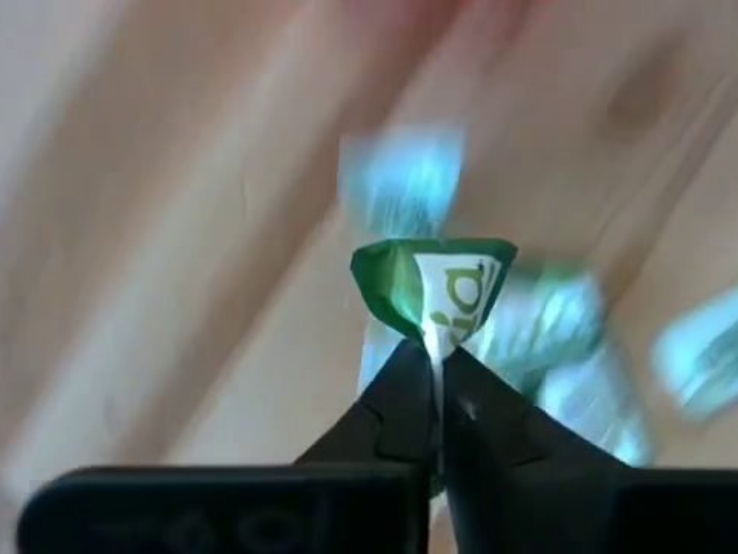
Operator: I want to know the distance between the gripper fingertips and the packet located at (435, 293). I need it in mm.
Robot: 22 mm, roughly.
